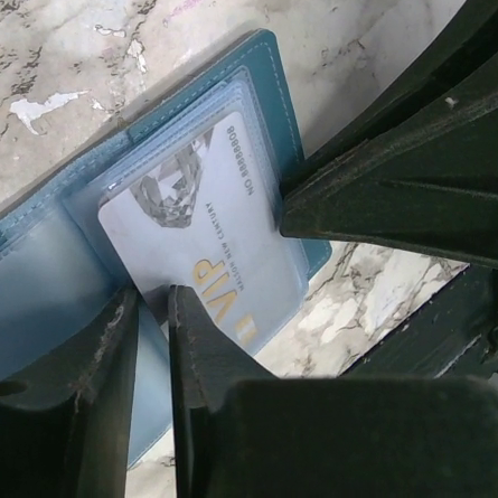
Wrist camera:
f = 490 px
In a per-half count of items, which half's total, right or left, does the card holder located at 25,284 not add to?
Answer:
right
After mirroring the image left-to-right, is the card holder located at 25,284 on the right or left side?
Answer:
right
